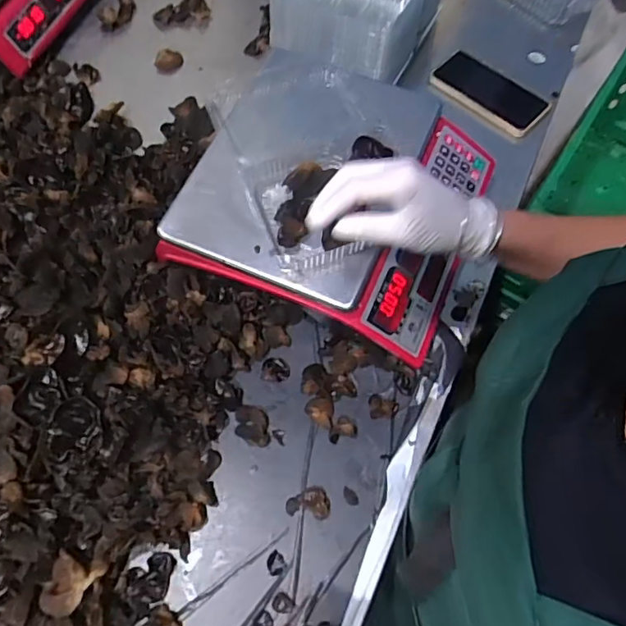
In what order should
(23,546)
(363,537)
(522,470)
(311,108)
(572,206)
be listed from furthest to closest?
(572,206)
(311,108)
(363,537)
(23,546)
(522,470)

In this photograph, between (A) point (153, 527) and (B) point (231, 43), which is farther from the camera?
(B) point (231, 43)

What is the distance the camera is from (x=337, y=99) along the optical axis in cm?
62.9

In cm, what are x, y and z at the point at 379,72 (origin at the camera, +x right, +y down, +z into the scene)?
(8.1, -29.5, 66.2)

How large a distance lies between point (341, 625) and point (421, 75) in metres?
0.712

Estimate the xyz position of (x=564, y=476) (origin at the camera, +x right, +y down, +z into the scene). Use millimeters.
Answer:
(123, 80, 270)

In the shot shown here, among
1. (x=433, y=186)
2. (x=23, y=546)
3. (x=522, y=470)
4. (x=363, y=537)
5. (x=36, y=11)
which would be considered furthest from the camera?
(x=36, y=11)

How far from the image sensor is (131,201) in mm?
666

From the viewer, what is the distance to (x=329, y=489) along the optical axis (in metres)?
0.557

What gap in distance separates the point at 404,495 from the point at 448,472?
0.122m

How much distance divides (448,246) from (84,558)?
1.397ft

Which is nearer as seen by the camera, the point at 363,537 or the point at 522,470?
the point at 522,470

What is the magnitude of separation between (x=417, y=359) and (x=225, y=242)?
237 millimetres

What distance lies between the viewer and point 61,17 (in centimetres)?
81.2

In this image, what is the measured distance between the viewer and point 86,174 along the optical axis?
0.664 m

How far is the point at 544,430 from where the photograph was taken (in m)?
0.285

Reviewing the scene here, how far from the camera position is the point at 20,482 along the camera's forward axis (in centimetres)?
48.8

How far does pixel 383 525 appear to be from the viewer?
548 mm

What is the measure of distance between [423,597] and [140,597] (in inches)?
10.21

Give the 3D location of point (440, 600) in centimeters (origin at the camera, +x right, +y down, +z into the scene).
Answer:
(9.9, 22.4, 43.2)

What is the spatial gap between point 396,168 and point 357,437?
0.296m

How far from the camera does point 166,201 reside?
0.677 metres

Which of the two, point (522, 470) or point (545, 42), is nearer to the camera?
point (522, 470)
